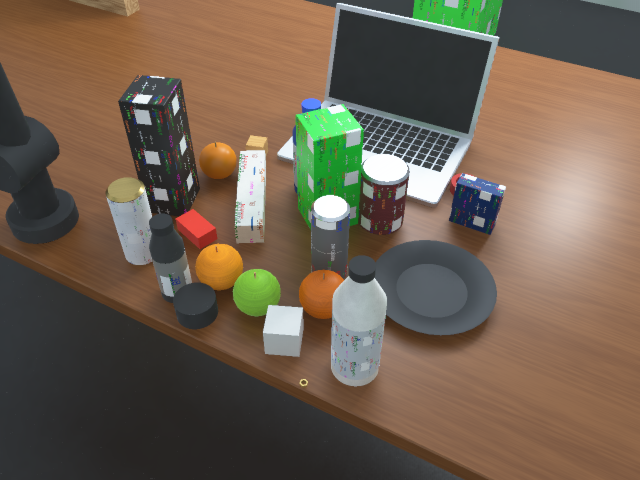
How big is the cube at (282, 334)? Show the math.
Physical size ≈ 6.3 cm
Edge pixels: (281, 354), (285, 306)
Size in the image = sqrt((285 - 281)^2 + (354 - 306)^2) = 48 px
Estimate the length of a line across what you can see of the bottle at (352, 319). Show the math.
Physical size ≈ 6.1 cm
Edge pixels: (332, 319), (384, 321)
Size in the image = sqrt((384 - 332)^2 + (321 - 319)^2) = 52 px
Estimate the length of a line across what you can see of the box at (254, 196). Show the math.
Physical size ≈ 4.4 cm
Edge pixels: (237, 196), (264, 196)
Size in the image = 264 - 237 = 27 px
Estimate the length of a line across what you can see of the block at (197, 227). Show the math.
Physical size ≈ 4.0 cm
Edge pixels: (188, 237), (205, 219)
Size in the image = sqrt((205 - 188)^2 + (237 - 219)^2) = 25 px
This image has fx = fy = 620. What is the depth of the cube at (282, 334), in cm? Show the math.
Distance = focal length * physical size / size in the image = 620 * 6.3 / 48 = 81.4 cm
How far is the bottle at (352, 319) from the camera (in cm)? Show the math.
Distance = focal length * physical size / size in the image = 620 * 6.1 / 52 = 72.7 cm
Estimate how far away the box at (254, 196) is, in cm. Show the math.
Distance = focal length * physical size / size in the image = 620 * 4.4 / 27 = 101.0 cm
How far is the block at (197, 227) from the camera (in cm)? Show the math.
Distance = focal length * physical size / size in the image = 620 * 4.0 / 25 = 99.2 cm
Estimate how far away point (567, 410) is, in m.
0.76
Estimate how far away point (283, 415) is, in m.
1.76
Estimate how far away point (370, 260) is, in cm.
67.8
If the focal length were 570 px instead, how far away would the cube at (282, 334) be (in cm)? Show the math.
Distance = focal length * physical size / size in the image = 570 * 6.3 / 48 = 74.8 cm
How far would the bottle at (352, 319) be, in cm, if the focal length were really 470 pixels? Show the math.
Distance = focal length * physical size / size in the image = 470 * 6.1 / 52 = 55.1 cm
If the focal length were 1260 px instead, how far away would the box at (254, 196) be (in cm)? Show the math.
Distance = focal length * physical size / size in the image = 1260 * 4.4 / 27 = 205.3 cm
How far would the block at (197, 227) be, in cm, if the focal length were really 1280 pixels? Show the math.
Distance = focal length * physical size / size in the image = 1280 * 4.0 / 25 = 204.8 cm
